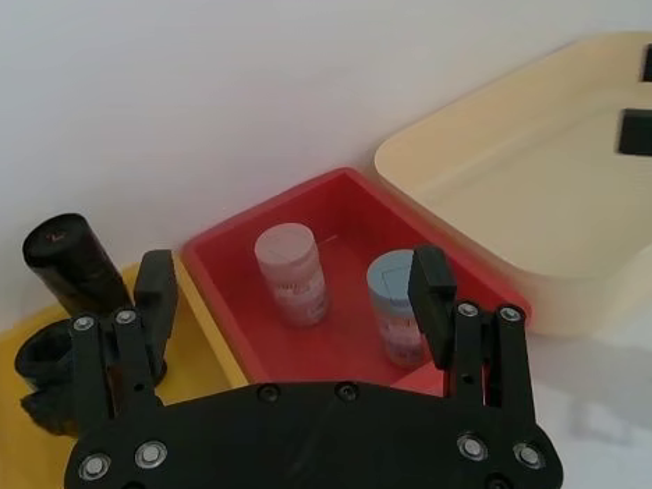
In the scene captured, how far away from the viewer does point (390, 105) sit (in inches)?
21.59

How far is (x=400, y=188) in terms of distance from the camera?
1.596 ft

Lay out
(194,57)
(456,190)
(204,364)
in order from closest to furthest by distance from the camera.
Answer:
(194,57), (204,364), (456,190)

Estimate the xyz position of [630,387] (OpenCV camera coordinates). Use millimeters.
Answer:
(205, 97, 394)

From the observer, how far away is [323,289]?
478 mm

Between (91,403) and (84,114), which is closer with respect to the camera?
(91,403)

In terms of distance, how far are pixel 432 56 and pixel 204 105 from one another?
24.7 centimetres

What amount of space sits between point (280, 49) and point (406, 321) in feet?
0.81

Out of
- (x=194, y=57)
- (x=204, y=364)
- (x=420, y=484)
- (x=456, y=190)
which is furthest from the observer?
(x=456, y=190)

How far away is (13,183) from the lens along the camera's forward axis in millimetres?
376

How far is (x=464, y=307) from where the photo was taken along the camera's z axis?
0.16 m

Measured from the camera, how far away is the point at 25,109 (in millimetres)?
362

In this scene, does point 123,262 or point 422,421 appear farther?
point 123,262

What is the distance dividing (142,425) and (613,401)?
0.37 meters

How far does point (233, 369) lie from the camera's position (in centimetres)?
38.2

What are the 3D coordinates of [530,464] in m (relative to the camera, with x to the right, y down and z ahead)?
(0.039, 0.042, 0.110)

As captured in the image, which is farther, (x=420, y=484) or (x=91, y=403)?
(x=91, y=403)

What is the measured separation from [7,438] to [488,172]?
20.73 inches

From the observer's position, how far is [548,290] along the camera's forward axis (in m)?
0.39

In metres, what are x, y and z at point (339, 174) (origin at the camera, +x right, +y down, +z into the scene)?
(0.012, -0.068, 0.532)

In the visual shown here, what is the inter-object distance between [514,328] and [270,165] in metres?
0.37

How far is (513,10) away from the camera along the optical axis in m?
0.57

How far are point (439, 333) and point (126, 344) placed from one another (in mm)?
85
